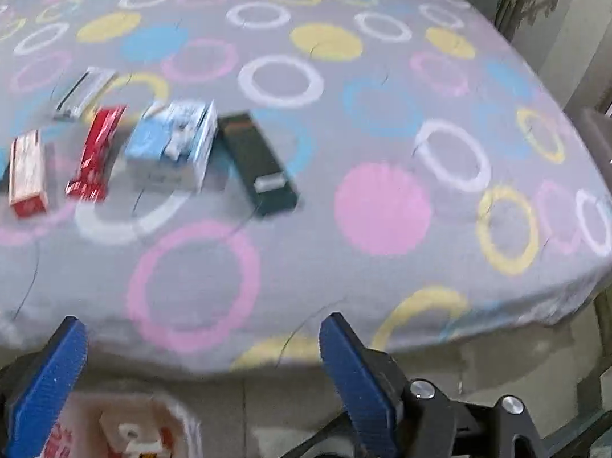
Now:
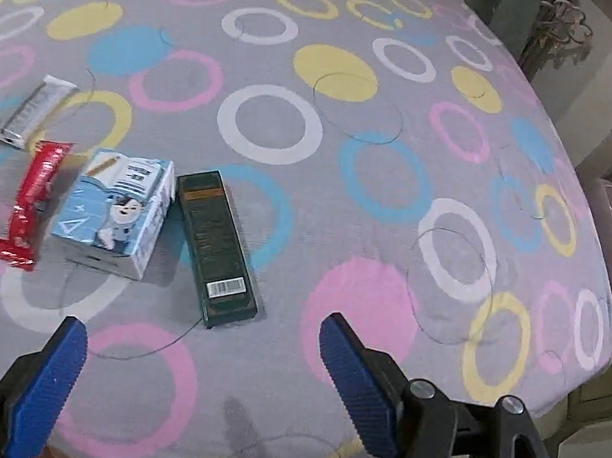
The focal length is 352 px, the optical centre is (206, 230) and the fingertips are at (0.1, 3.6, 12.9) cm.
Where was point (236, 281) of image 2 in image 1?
[277, 176]
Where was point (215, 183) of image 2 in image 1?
[246, 121]
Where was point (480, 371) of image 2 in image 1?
[495, 247]
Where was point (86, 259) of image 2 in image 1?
[153, 181]
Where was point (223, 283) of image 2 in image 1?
[267, 178]
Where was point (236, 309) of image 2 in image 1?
[281, 199]
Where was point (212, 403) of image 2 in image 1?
[275, 279]
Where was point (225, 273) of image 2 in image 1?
[268, 172]
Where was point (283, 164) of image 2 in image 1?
[296, 106]
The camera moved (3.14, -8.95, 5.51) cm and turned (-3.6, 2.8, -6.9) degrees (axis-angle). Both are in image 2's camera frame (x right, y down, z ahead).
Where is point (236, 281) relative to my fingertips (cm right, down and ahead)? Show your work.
Match in image 1: (277, 176)
Lens distortion: small
With the camera's turn undone = (277, 176) rotated by (3.6, -2.8, 6.9) degrees = (267, 162)
Shift in y = 162 - 281 = -119 px
Pixels from centre = 162 - 230 = -68 px
Depth = (focal length × move down - pixels from centre × move ahead) / shift = (352 × (-8.95) - (-68) × 5.51) / (-119) = (-3150.4 - (-374.68)) / (-119) = -2775.72 / (-119) = 23.3 cm
Right of the camera = (x - centre x) × depth / focal length = (236 - 206) × 23.3 / 352 = 2.0 cm
Down from the camera = (y - centre y) × depth / focal length = (281 - 230) × 23.3 / 352 = 3.4 cm
From the fingertips = (right, down, depth) - fingertips = (2.0, 3.4, 23.3) - (0.1, 3.6, 12.9) = (1.9, -0.2, 10.4) cm
Would the fingertips close on that exact spot? no
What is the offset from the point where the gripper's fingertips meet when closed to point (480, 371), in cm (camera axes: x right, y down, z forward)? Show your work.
Match in image 1: (495, 247)
Lens distortion: too large to triangulate
Depth by eye ≈ 21.8 cm
Right of the camera ≈ 23.8 cm
Down from the camera ≈ 12.3 cm
From the fingertips = (right, down, depth) - fingertips = (23.8, 12.3, 21.8) - (0.1, 3.6, 12.9) = (23.7, 8.7, 8.9) cm
Would the fingertips close on that exact spot? no
